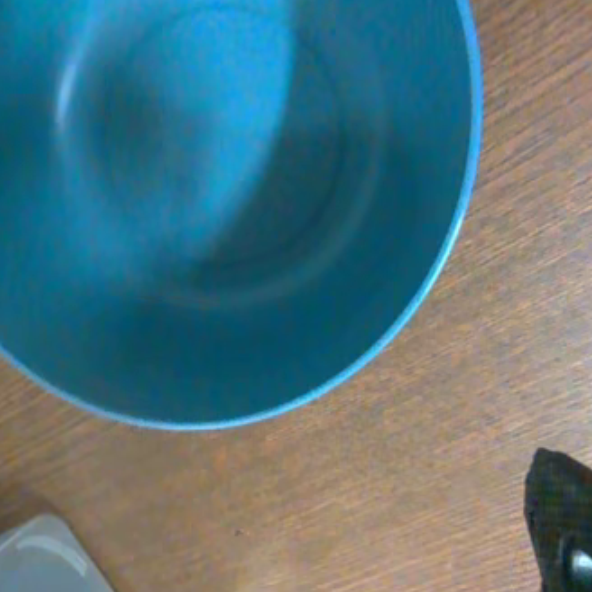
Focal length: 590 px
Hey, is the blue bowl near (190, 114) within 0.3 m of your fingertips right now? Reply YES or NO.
YES
